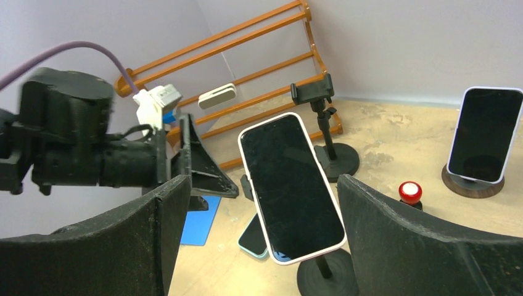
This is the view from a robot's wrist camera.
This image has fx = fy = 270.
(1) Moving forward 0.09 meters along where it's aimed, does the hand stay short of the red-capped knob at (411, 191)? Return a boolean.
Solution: True
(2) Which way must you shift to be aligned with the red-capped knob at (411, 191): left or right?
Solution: Right
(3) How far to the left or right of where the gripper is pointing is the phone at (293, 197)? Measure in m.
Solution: 0.028 meters to the right
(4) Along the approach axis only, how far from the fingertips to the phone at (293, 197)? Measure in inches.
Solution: 2.0 inches
